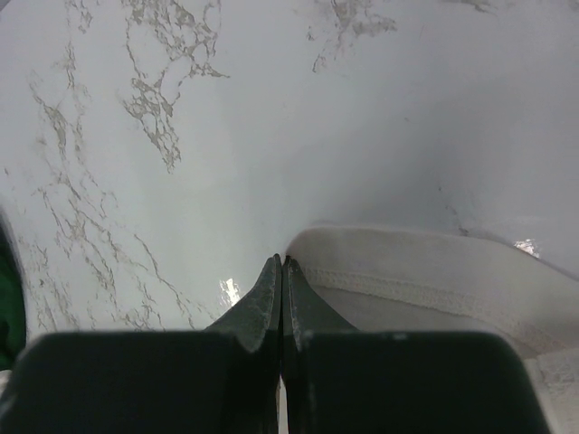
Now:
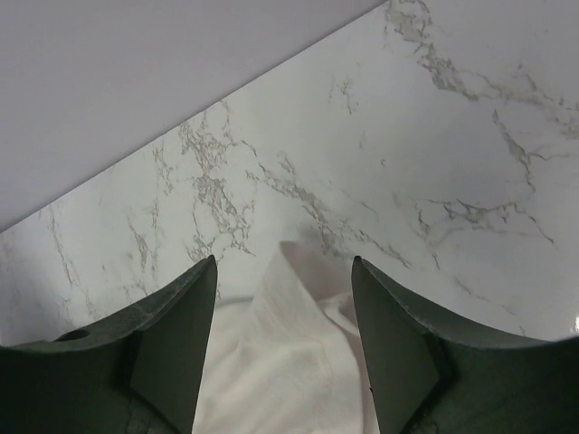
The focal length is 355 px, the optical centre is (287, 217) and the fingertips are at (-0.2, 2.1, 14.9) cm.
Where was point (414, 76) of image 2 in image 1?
out of view
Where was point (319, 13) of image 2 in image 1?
out of view
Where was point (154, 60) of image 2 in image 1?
out of view
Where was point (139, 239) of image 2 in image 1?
[52, 112]
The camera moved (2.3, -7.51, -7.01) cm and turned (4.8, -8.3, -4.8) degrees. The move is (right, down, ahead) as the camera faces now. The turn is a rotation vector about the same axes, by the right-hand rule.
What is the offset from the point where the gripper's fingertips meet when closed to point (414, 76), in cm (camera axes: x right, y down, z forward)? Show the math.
Match in image 1: out of view, so can't triangulate
Estimated depth ≈ 17.2 cm
Right of the camera = (x - centre x) · depth / focal length = (414 - 287) · 17.2 / 355 = 6.2 cm
Down from the camera = (y - centre y) · depth / focal length = (76 - 217) · 17.2 / 355 = -6.8 cm
Offset = (right, down, depth) - fingertips = (6.2, -6.8, 17.2) - (-0.2, 2.1, 14.9) = (6.4, -8.9, 2.3) cm
Between the fingers? no
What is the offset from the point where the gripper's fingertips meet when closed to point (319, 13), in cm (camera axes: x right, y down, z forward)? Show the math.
Match in image 1: out of view, so can't triangulate
Estimated depth ≈ 18.1 cm
Right of the camera ≈ 1.7 cm
Down from the camera ≈ -10.6 cm
Offset = (right, down, depth) - fingertips = (1.7, -10.6, 18.1) - (-0.2, 2.1, 14.9) = (1.9, -12.7, 3.2) cm
Between the fingers? no
